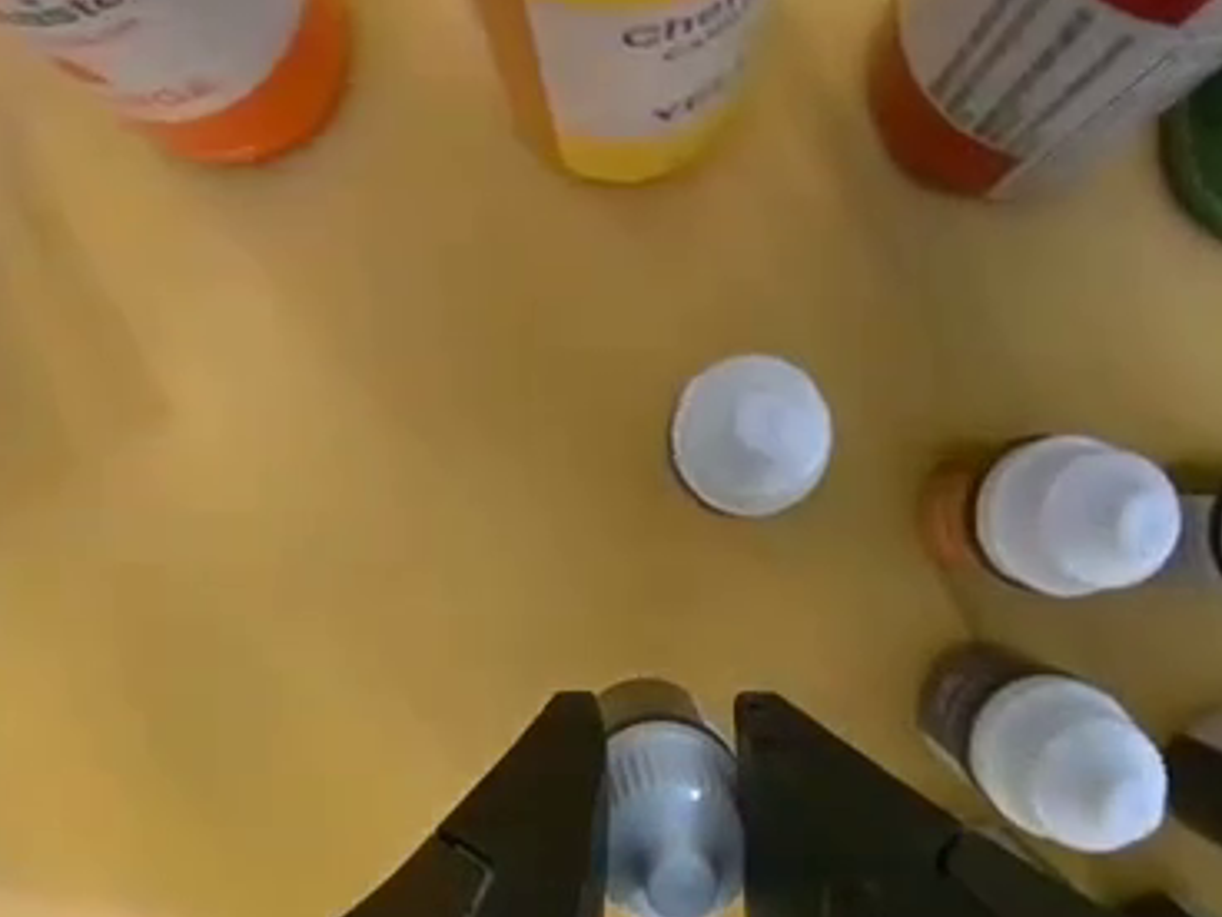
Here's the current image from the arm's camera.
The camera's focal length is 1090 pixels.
If one person said the white cap seen at [748, 420] is left of the small white-capped bottle seen at [1050, 513] and another said the small white-capped bottle seen at [1050, 513] is left of the white cap seen at [748, 420], which claim would be wrong, the first claim or the second claim? Answer in JSON. Answer: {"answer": "the second claim"}
In a horizontally flipped copy of this photo, which side of the white cap seen at [748, 420] would the small white-capped bottle seen at [1050, 513] be on: right or left? Answer in JSON. Answer: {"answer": "left"}
